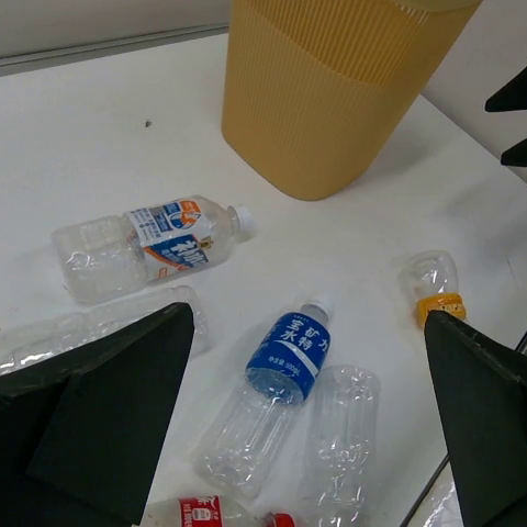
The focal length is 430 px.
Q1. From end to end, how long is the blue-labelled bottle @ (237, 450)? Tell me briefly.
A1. Maybe 7.8 in.

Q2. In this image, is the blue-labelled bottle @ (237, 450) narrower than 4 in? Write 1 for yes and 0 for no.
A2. 1

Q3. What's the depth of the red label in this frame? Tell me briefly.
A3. 12.4 in or so.

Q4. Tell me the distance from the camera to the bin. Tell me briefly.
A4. 16.9 in.

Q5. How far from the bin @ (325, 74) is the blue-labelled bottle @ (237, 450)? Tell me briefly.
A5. Approximately 14.6 in.

